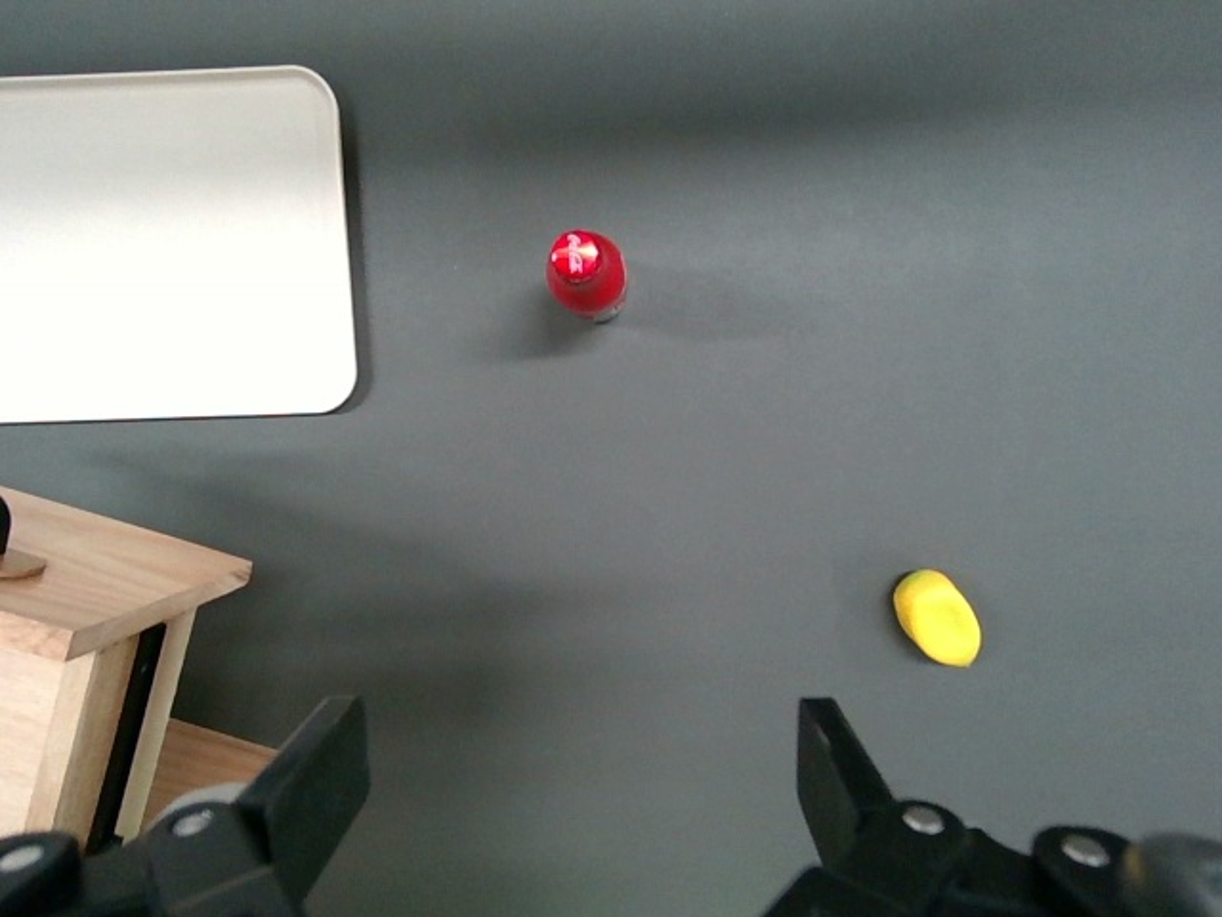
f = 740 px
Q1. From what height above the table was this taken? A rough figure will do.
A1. 61cm

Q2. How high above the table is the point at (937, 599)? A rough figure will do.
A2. 4cm

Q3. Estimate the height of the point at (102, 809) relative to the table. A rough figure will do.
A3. 24cm

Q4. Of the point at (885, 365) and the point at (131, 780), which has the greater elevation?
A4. The point at (131, 780)

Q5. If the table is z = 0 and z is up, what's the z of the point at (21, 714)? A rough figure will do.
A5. 21cm

